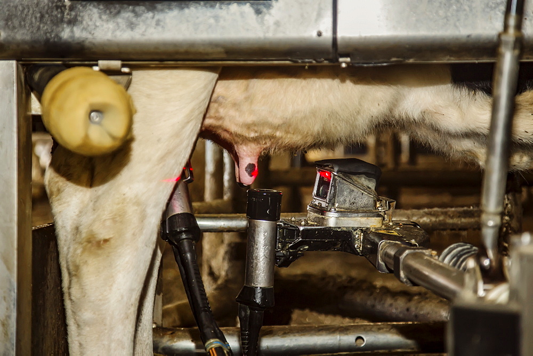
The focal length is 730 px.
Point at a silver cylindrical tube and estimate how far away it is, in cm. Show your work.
Position in the image: (427, 271)
Opposite edges: (383, 251), (462, 288)
Apparent size = √((462 - 383)² + (288 - 251)²) = 87 px
Actual size ≈ 12.5 cm
Depth = focal length × actual size / apparent size = 730 × 12.5 / 87 = 104.9 cm
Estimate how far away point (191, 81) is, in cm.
139.3
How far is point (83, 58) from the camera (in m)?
1.229
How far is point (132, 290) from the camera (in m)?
1.457
